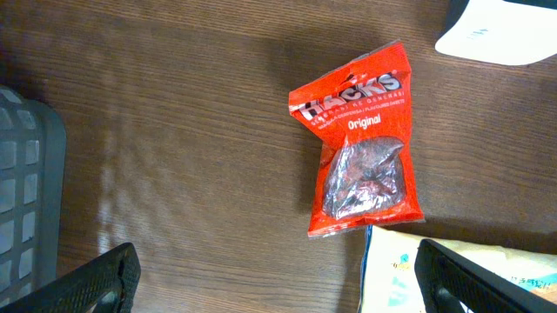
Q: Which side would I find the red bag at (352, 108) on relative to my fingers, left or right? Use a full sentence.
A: To center on the red bag at (352, 108), the arm must translate right.
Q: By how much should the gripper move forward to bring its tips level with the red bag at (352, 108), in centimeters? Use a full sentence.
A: The red bag at (352, 108) lies ahead of the gripper tips, along the gripper axis, by 14.8 cm.
